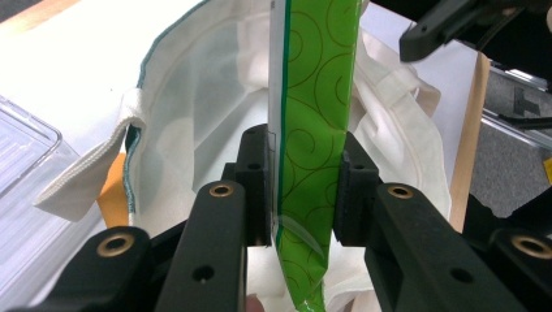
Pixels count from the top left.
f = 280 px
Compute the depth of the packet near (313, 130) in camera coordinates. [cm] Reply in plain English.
From where the picture was taken, the packet near (313, 130) is about 8.7 cm away.
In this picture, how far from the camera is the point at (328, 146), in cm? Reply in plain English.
Relative to the camera, the point at (328, 146) sits at a depth of 8.9 cm.
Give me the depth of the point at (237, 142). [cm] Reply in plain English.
The depth of the point at (237, 142) is 29.2 cm.
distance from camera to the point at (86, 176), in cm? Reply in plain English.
In this image, the depth of the point at (86, 176) is roughly 13.4 cm.
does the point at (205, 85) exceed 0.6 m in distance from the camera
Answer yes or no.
no
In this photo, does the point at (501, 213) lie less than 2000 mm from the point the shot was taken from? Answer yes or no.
yes
